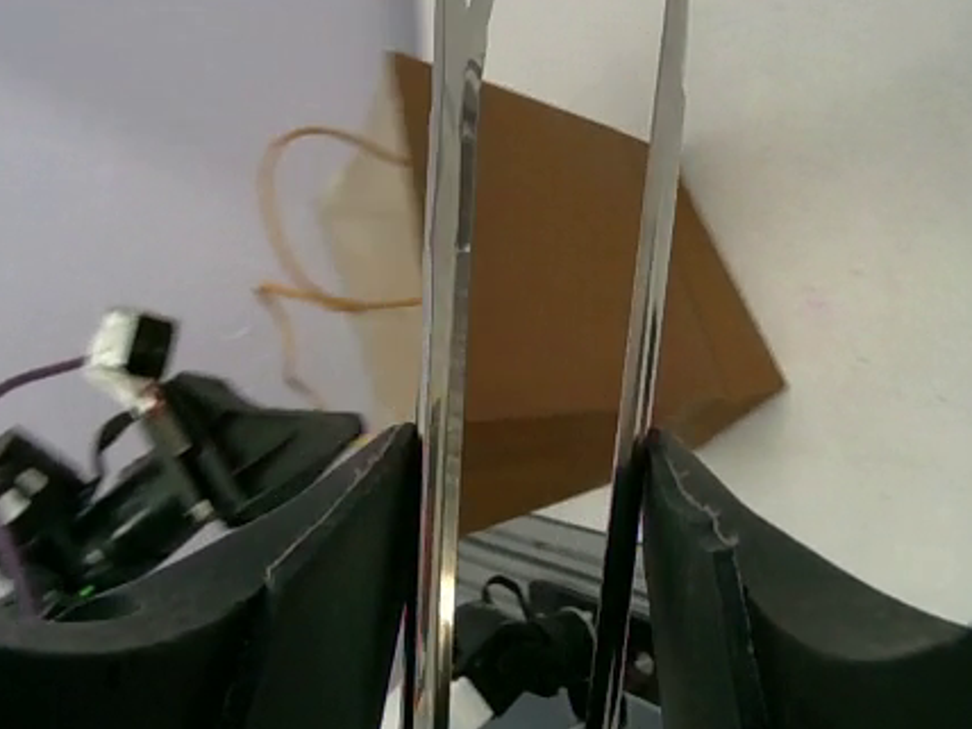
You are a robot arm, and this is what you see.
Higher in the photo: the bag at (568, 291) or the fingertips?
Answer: the bag at (568, 291)
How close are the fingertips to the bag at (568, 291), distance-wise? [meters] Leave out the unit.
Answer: 0.366
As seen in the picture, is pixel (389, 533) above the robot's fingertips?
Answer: no
